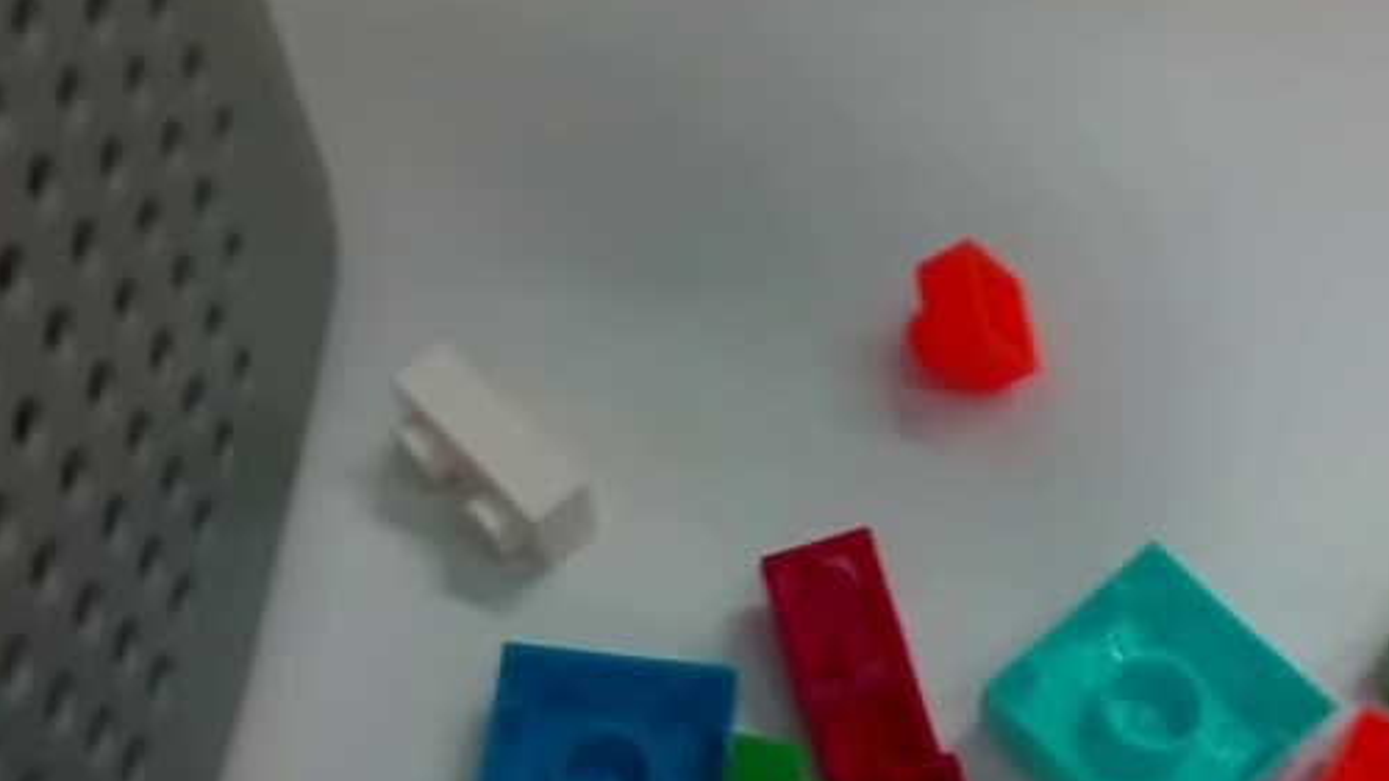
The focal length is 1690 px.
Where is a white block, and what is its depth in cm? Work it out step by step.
Pixel: (465, 437)
Opposite edges: (400, 375), (574, 550)
Apparent size = √((574 − 400)² + (550 − 375)²) = 247 px
Actual size ≈ 3.4 cm
Distance from the camera = focal length × actual size / apparent size = 1690 × 3.4 / 247 = 23.3 cm
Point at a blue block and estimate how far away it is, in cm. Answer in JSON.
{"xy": [1151, 707], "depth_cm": 21.8}
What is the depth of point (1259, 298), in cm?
24.7
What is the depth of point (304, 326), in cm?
23.0
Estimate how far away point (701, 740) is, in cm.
21.9
